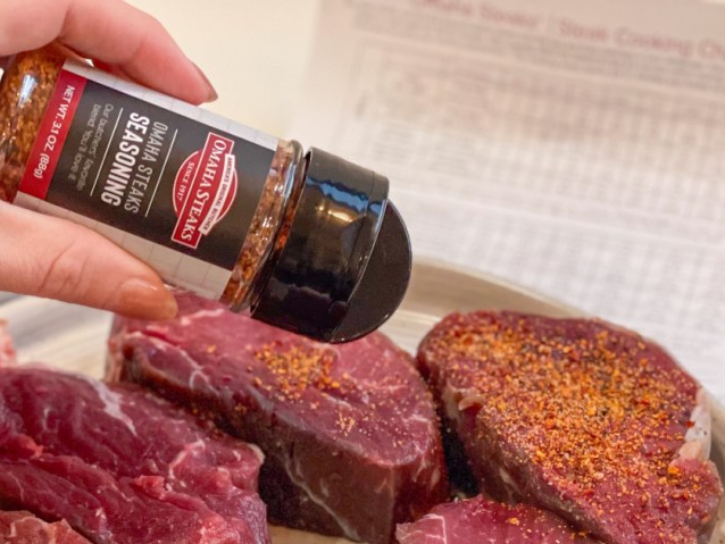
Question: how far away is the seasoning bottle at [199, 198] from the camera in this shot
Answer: 34.5 centimeters

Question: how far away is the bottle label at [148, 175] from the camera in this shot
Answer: 34.3 centimeters

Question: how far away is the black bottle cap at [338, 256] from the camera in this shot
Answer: 35.5 centimeters

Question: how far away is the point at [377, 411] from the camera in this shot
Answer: 43.6 centimeters

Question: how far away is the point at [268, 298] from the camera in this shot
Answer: 36.4 centimeters

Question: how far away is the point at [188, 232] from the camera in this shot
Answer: 34.7 centimeters

